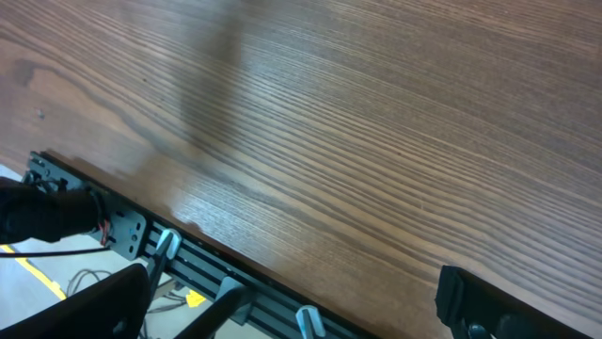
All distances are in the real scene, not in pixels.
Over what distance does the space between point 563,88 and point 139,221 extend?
1.642 feet

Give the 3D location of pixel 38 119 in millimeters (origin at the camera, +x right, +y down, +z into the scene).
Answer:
(-420, -80, 488)

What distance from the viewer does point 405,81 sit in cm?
33.0

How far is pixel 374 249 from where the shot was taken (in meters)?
0.347

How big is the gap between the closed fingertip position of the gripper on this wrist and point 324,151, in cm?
27.1

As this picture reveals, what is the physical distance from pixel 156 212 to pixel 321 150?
252 mm

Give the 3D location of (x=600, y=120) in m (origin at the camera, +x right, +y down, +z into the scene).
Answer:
(0.284, -0.046, 0.284)

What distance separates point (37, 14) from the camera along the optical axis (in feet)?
1.566

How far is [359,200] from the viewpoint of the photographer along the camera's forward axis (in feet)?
1.147

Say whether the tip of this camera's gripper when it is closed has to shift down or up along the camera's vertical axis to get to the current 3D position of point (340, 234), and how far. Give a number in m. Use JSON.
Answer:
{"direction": "down", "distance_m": 0.042}

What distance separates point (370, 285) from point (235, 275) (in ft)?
0.536

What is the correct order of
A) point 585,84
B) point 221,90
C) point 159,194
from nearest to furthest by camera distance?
1. point 585,84
2. point 221,90
3. point 159,194

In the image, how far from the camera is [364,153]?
346mm

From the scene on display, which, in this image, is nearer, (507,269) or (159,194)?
(507,269)

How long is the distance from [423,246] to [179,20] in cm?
41.7

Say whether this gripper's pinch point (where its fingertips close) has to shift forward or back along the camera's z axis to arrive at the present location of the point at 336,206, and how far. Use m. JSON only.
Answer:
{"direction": "forward", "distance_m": 0.263}

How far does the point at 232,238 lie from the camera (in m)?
0.398

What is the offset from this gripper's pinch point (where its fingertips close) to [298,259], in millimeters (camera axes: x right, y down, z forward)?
(1, 76, 279)

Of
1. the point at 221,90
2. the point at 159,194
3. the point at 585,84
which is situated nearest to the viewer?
the point at 585,84

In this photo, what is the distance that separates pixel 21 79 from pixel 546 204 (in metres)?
0.747

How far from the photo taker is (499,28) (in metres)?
0.303

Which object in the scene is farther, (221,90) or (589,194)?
(221,90)

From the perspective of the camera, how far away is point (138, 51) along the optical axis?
42.6cm

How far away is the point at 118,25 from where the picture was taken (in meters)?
0.434

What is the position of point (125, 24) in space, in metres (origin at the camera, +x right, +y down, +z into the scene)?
(-0.246, -0.206, 0.431)

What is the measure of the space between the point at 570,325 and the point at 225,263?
37.1 cm

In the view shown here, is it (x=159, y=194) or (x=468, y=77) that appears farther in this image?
(x=159, y=194)
